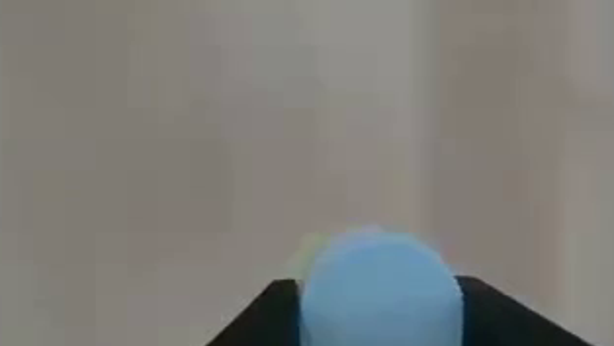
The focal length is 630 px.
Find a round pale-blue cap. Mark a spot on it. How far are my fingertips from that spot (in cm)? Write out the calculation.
Where the fingertips would meet: at (372, 313), depth ≈ 10.9 cm
Round pale-blue cap: at (382, 296), depth ≈ 9.1 cm
Ahead = object depth - fingertip depth = 9.1 - 10.9 = -1.8 cm
Right of the fingertips ≈ 0.0 cm
Down from the fingertips ≈ -0.6 cm
Straight-line distance = √(ahead² + right² + down²) = √((-1.8)² + 0.0² + (-0.6)²) = 1.9 cm
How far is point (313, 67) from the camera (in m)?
0.21
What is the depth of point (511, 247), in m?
0.22
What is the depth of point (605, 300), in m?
0.23
